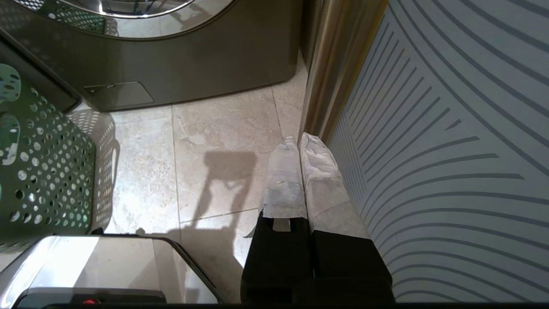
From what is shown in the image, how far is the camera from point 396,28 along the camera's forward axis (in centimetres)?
24.0

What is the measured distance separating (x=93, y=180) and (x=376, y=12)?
0.903 metres

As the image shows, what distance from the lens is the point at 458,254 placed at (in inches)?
7.78

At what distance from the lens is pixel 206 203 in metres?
0.823

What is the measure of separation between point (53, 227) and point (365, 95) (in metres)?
0.745

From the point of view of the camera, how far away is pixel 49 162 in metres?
0.655

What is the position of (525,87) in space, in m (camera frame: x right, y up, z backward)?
(0.122, 0.033, -0.133)

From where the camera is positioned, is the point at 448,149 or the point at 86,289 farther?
the point at 86,289

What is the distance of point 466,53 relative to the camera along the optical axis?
0.166 meters

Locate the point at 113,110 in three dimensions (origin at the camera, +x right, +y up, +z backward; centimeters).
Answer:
(-54.8, 14.9, -91.7)

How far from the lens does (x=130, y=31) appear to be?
24.71 inches

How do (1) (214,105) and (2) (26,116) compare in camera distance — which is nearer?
(2) (26,116)

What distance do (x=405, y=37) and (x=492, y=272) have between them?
0.602ft

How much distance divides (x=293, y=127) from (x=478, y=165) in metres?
0.750

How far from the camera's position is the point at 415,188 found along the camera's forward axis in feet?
0.792

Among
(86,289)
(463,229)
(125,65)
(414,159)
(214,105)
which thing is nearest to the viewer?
(463,229)

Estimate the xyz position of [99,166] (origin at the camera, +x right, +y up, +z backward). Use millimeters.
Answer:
(-560, -36, -866)

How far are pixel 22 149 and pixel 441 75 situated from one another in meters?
0.766

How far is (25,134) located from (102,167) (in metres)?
0.287

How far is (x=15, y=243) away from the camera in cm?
56.0

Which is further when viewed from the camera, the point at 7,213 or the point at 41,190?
the point at 41,190

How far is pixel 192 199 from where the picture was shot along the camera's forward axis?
2.717 ft

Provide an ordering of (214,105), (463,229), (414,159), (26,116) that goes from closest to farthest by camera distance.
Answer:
(463,229), (414,159), (26,116), (214,105)
